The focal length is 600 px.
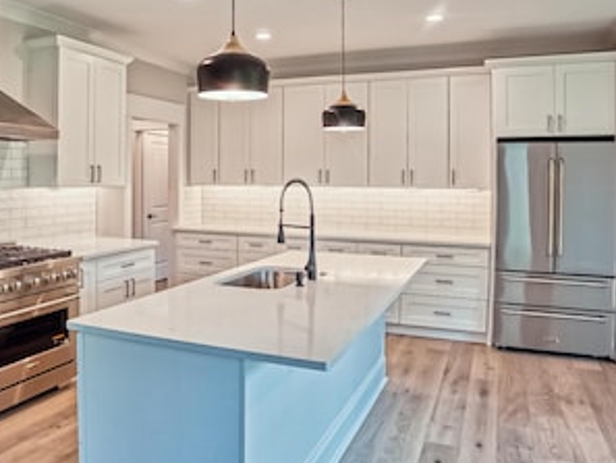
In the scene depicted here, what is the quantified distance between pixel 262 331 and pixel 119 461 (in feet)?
2.49

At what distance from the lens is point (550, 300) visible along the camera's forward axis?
513 cm

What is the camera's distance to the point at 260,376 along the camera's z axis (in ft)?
7.00

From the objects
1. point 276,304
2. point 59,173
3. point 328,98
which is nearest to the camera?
point 276,304

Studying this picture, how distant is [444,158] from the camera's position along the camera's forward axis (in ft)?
18.2

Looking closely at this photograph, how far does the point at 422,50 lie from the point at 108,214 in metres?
3.98

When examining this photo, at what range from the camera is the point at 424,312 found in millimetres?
5470

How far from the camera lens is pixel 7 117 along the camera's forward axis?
330 centimetres

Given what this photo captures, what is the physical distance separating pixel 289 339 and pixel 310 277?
43.9 inches

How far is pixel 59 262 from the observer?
358 cm

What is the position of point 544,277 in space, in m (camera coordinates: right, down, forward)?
(1.83, 0.34, 5.12)

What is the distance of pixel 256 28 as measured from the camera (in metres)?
4.70

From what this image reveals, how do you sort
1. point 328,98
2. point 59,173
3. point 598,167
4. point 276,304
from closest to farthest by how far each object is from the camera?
point 276,304 → point 59,173 → point 598,167 → point 328,98

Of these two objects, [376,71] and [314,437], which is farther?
[376,71]

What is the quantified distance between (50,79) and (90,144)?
56 cm

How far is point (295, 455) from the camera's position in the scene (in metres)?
2.55

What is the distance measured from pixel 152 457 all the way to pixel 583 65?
4.50m

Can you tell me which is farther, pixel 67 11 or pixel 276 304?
pixel 67 11

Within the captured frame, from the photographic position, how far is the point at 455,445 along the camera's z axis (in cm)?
341

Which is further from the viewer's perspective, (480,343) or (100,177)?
(480,343)

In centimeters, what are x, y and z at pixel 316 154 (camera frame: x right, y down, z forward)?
(5, -77, 589)

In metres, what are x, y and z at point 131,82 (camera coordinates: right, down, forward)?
(-1.64, -1.38, 5.22)

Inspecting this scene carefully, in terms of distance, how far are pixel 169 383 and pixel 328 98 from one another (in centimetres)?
415
